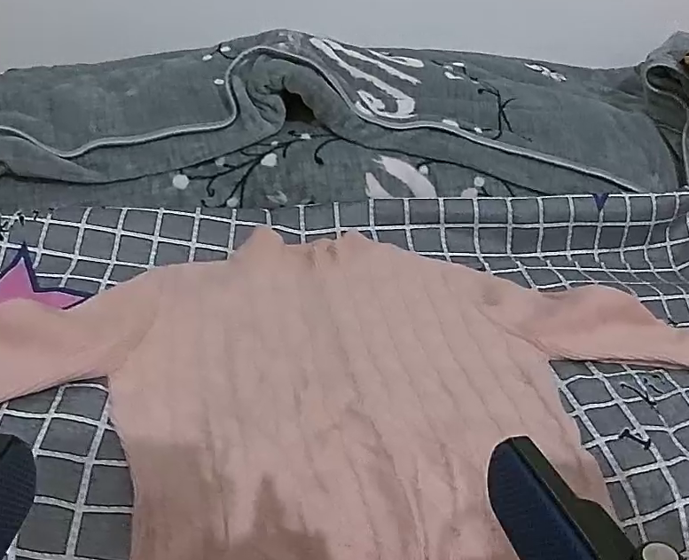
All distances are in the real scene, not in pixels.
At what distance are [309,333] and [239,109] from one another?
1.048 feet

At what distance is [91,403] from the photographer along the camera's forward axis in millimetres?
382

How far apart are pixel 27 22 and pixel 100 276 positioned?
723 millimetres

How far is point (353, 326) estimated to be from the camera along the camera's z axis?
496 mm

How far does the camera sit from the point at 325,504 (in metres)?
0.318

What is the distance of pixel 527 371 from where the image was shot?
45.7 cm

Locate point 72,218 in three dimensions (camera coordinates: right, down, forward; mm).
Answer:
(-305, -71, 559)

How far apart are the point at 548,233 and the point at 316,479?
1.506 ft

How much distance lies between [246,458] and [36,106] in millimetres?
569

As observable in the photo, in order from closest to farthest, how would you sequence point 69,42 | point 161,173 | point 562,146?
point 161,173 < point 562,146 < point 69,42

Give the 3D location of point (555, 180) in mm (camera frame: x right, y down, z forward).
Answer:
(279, -128, 671)

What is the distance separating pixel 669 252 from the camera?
2.198 ft

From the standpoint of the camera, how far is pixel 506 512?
0.105m

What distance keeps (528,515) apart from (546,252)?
612mm

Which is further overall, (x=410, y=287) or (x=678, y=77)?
(x=678, y=77)

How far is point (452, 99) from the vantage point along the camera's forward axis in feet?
2.420

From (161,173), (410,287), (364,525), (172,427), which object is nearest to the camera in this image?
(364,525)

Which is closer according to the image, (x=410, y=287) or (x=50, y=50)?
(x=410, y=287)

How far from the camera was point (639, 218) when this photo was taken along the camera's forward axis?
0.647m

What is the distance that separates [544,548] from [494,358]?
0.399 metres

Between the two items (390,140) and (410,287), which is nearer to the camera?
(410,287)

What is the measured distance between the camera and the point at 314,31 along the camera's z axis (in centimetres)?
93.5

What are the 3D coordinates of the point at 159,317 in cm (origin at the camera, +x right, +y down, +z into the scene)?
(-16.5, 3.4, 47.0)
